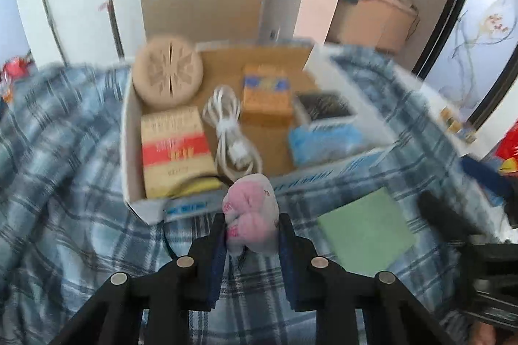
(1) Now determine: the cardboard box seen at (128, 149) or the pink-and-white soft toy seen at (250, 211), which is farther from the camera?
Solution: cardboard box
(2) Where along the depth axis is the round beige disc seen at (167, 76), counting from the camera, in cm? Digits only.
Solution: 21.1
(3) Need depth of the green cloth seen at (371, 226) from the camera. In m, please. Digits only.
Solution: 0.172
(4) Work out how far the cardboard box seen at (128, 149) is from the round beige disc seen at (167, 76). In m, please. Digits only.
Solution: 0.100
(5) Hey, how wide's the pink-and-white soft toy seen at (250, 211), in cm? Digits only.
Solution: 2.9
